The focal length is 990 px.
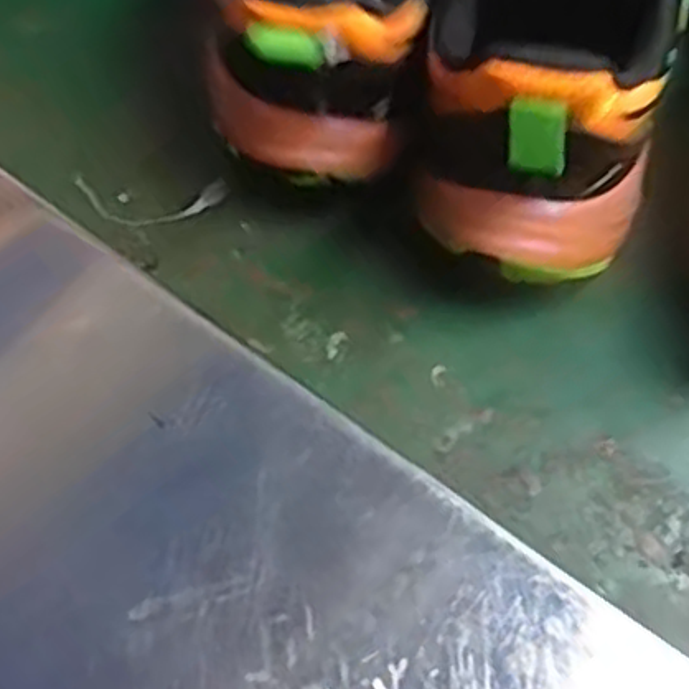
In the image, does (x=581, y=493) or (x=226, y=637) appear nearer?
(x=226, y=637)

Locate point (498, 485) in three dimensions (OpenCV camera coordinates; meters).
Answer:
(0.056, 0.051, 0.351)

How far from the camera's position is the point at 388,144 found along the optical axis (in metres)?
0.374

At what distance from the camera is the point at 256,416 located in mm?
338

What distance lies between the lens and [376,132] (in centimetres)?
36.0

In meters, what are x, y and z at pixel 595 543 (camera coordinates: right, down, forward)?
(0.089, 0.070, 0.339)

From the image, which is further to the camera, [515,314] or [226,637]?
[515,314]

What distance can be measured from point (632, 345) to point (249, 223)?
158mm

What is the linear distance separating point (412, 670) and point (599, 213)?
16.4 centimetres

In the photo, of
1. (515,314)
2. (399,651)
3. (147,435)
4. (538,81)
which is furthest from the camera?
(515,314)

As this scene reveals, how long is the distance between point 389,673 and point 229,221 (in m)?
0.189

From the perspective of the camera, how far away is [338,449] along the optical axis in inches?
13.04

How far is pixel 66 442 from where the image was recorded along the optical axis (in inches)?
13.48

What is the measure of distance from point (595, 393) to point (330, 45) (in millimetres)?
162

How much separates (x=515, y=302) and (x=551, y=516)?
8.4cm

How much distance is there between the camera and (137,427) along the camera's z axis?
34.2cm

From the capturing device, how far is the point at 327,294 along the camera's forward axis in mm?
386

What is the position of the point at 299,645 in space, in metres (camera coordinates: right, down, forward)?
(-0.013, 0.092, 0.306)

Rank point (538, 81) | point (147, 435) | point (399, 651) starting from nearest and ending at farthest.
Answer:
point (538, 81) → point (399, 651) → point (147, 435)

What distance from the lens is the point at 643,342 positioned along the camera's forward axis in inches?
14.58

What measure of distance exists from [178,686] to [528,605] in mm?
109

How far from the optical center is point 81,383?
13.69 inches

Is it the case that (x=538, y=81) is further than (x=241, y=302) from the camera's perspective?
No
